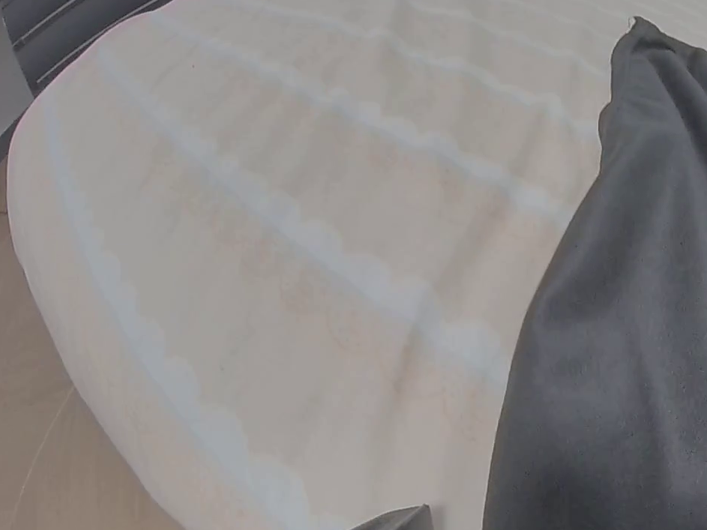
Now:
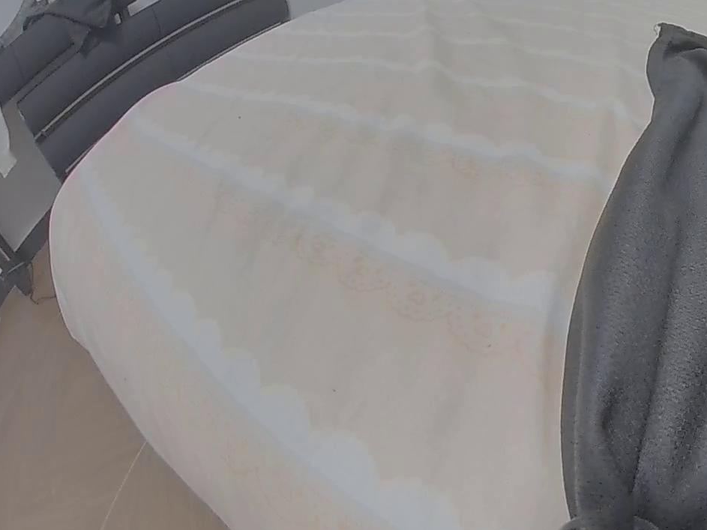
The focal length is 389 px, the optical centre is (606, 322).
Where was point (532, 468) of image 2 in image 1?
[376, 466]
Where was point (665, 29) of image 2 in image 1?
[639, 23]
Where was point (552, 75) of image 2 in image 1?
[501, 59]
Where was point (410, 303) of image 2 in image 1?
[298, 293]
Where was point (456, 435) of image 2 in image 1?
[317, 426]
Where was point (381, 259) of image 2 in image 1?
[282, 244]
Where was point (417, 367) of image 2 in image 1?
[293, 357]
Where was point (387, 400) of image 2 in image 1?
[264, 385]
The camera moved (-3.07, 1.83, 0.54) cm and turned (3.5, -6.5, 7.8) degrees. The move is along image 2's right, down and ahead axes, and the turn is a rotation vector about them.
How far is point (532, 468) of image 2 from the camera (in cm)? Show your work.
Same point in image 1: (376, 466)
Lens distortion: too large to triangulate
Estimated depth: about 10.1 cm
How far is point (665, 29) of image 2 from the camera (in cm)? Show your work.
Same point in image 1: (639, 23)
Lens distortion: too large to triangulate
Estimated depth: about 31.7 cm
